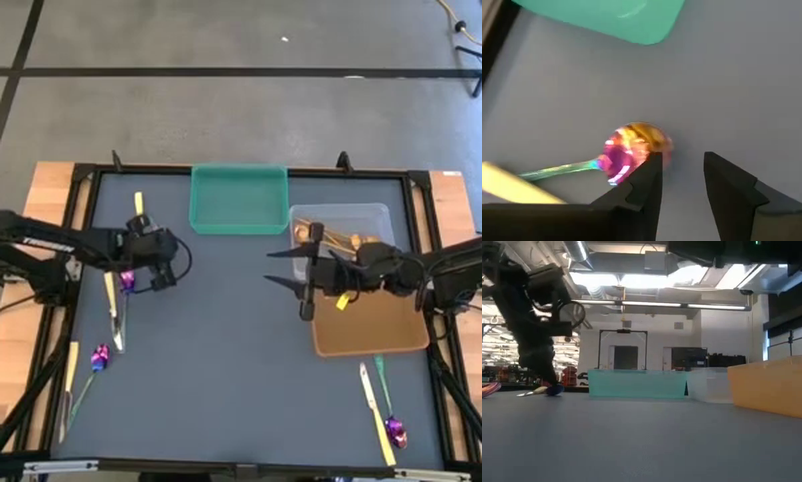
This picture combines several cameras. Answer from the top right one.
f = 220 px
Is the purple-headed spoon at (627,150) less than 21 mm from where the fingers end? True or false? Answer: False
